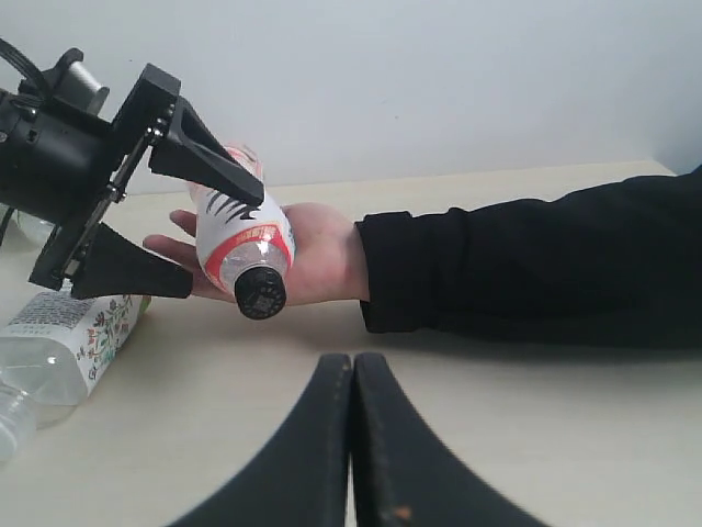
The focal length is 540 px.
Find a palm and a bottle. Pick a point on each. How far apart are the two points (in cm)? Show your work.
Palm: at (319, 253), depth ~ 37.4 cm
Bottle: at (244, 235), depth ~ 30.8 cm
Offset in the image plane ~ 4.1 cm
Depth offset = 37.4 - 30.8 = 6.6 cm
Total distance = sqrt(offset in the image plane**2 + depth offset**2) = sqrt(4.1**2 + 6.6**2) = 7.8 cm
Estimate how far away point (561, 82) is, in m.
0.65
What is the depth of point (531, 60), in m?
0.64
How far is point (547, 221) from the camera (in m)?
0.36
